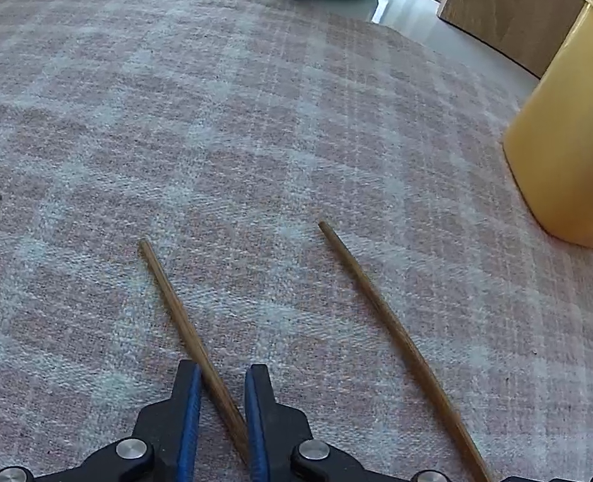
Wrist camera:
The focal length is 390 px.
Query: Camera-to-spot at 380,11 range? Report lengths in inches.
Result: around 12.9 in
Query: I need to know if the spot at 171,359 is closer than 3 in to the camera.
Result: no
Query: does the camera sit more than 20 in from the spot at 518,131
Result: no
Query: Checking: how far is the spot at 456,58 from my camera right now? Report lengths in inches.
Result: around 12.6 in
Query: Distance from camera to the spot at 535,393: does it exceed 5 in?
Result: yes
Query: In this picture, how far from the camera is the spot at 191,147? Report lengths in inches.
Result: around 6.6 in
